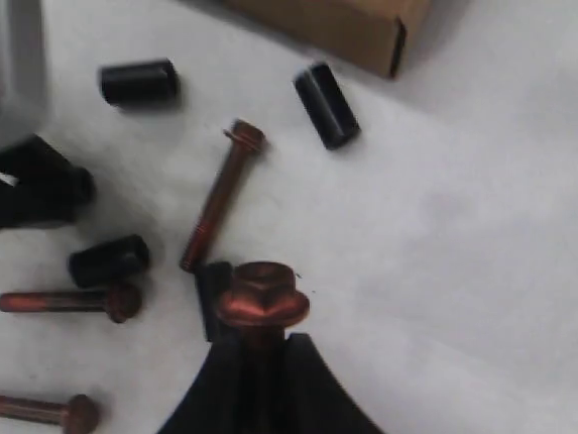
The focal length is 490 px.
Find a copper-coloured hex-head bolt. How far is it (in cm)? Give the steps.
Location: (121, 302)
Endpoints: (13, 312), (141, 301)
Span in pixels = √((141 - 13)² + (312 - 301)²) = 128 px
Physical span ≈ 6.5 cm
Depth = focal length · physical span / span in pixels = 490 · 6.5 / 128 = 24.9 cm
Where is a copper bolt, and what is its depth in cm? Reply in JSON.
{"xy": [262, 303], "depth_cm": 9.6}
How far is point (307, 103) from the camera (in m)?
0.23
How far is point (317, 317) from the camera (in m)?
0.24
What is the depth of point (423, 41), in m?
0.25
